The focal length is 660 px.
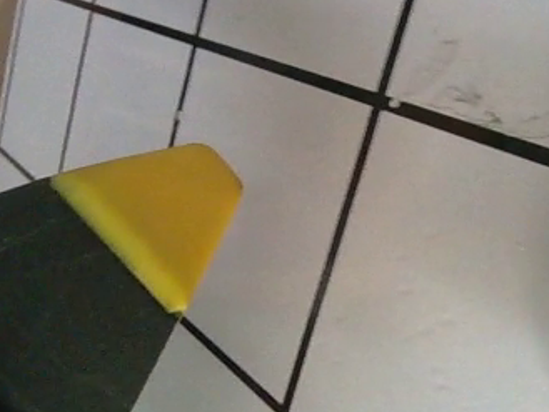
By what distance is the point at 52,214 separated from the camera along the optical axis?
0.122 meters

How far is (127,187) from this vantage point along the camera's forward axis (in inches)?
5.07

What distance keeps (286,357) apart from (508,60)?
0.360ft

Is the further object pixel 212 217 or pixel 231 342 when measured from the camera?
pixel 231 342

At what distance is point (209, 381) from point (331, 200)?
86 millimetres

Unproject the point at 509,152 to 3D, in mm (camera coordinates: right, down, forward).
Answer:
(54, -12, 150)

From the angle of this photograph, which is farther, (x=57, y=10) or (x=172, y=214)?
(x=57, y=10)

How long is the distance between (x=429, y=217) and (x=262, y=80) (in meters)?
0.083

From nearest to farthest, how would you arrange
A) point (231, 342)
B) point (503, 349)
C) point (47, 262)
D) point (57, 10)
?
point (47, 262) < point (503, 349) < point (231, 342) < point (57, 10)

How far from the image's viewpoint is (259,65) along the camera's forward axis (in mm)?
223

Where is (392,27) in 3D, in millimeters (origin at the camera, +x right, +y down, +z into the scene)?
(32, -49, 179)

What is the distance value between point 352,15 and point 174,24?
100 mm

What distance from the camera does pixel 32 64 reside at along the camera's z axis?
15.11 inches

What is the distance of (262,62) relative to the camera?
222mm

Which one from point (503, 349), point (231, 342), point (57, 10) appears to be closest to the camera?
point (503, 349)

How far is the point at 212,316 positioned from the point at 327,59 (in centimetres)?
9.9

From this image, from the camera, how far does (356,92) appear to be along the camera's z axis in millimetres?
188

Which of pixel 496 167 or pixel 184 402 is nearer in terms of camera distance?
pixel 496 167

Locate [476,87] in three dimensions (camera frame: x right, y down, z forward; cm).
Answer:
(4.9, -2.9, 15.8)

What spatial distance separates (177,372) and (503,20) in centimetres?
17.1

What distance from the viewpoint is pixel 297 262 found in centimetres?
20.3

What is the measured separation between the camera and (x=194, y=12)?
0.839 feet

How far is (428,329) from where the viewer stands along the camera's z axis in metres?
0.164
